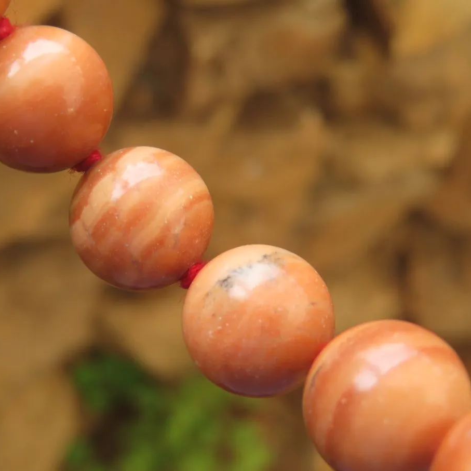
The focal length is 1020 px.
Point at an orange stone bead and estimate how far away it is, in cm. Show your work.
Position in the image: (257, 320)
Edges: (214, 382), (299, 257)
Size in pixels = sqrt((299 - 214)^2 + (382 - 257)^2) = 151 px
Actual size ≈ 1.2 cm
Depth = focal length * actual size / size in pixels = 1020 * 1.2 / 151 = 8.1 cm
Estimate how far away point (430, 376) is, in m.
0.07
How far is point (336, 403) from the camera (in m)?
0.07
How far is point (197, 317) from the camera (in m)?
0.08
